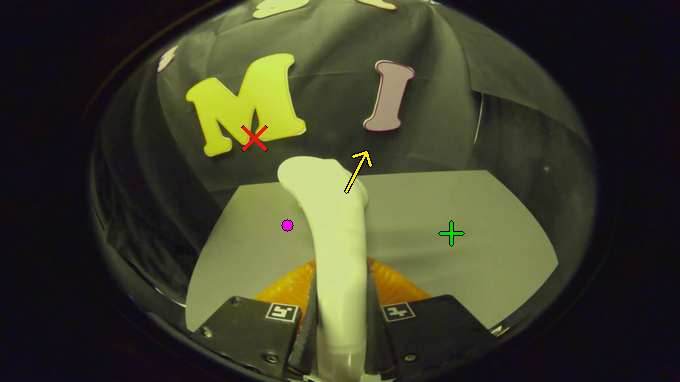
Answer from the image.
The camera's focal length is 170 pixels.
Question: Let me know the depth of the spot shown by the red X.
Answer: 457 mm

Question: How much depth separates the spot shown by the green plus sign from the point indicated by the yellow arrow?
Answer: 477 mm

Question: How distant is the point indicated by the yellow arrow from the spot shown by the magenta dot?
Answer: 523 mm

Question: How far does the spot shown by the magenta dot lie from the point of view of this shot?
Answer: 189 mm

